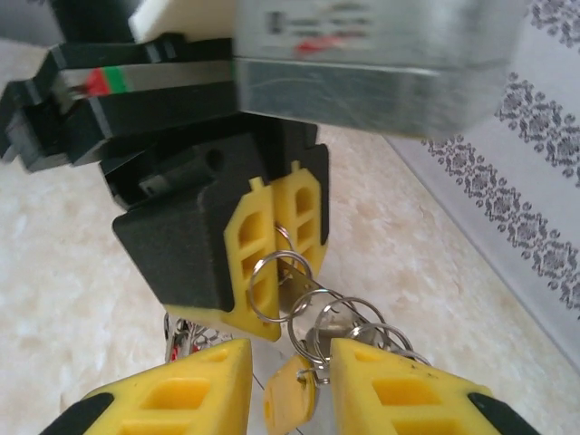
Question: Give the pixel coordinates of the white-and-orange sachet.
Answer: There isn't a white-and-orange sachet in this view.

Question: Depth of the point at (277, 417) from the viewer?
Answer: 130 millimeters.

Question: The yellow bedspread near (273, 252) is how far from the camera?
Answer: I can't find the yellow bedspread in this picture.

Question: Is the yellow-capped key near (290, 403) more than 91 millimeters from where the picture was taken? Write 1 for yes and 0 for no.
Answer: 1

